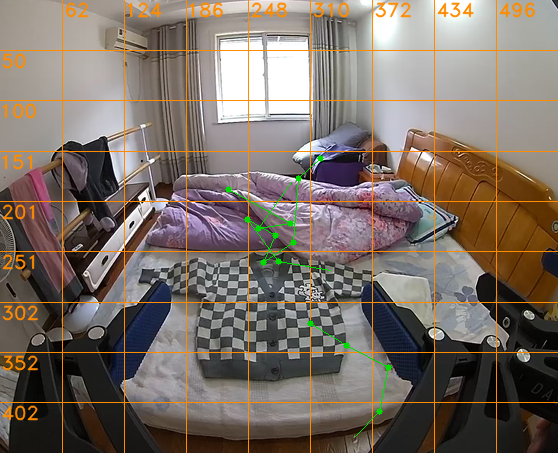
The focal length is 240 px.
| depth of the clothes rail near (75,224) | 1.28 metres. |
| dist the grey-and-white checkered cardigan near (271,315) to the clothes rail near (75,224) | 1.55 metres. |
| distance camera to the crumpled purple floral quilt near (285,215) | 1.35 metres. |
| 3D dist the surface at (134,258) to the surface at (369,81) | 3.34 metres. |
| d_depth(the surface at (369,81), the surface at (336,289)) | 1.62 metres. |
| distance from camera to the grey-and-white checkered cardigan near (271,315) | 0.91 metres. |
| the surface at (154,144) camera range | 3.17 metres. |
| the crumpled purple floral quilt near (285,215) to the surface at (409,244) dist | 0.80 metres. |
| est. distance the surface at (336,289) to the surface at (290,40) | 3.51 metres. |
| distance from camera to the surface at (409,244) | 1.33 metres. |
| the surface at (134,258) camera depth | 1.16 metres. |
